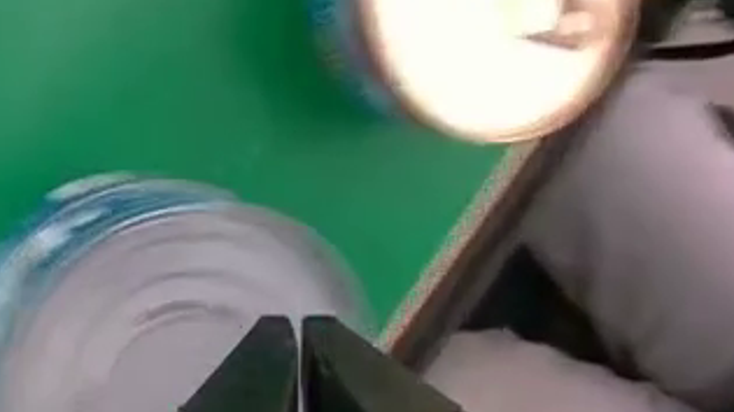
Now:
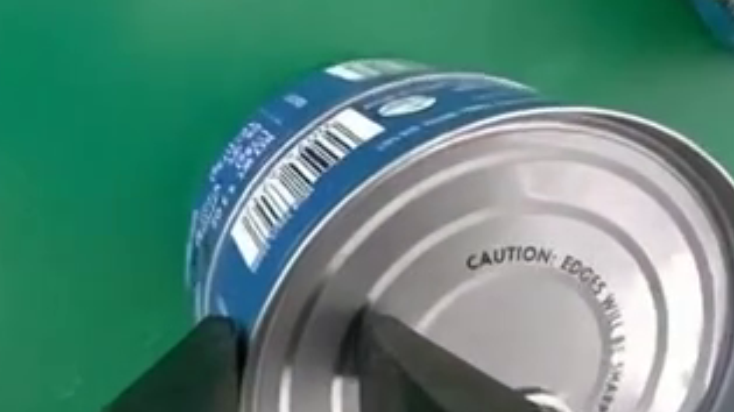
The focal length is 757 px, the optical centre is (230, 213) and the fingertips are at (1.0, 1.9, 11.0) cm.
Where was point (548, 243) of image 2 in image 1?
[195, 297]
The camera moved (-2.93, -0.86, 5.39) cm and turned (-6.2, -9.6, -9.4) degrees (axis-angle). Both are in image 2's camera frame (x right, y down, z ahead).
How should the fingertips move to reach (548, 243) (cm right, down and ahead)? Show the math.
In image 1: (195, 297)
Lens distortion: small
With the camera's turn undone = (195, 297) rotated by (6.2, 9.6, 9.4) degrees = (315, 219)
Parallax in x = 315 − 548 = -233 px
Pixels from centre = 315 − 230 = 85 px
Depth = (focal length × move right − pixels from centre × move ahead) ÷ parallax = (757 × (-2.93) − 85 × 5.39) ÷ (-233) = (-2218.01 − 458.15) ÷ (-233) = -2676.16 ÷ (-233) = 11.5 cm
Right of the camera = (x − centre x) × depth ÷ focal length = (548 − 230) × 11.5 ÷ 757 = 4.8 cm
Down from the camera = (y − centre y) × depth ÷ focal length = (243 − 213) × 11.5 ÷ 757 = 0.5 cm
From the fingertips = (right, down, depth) − fingertips = (4.8, 0.5, 11.5) − (1.0, 1.9, 11.0) = (3.8, -1.4, 0.5) cm
Would closing now pinch that exact spot? maybe
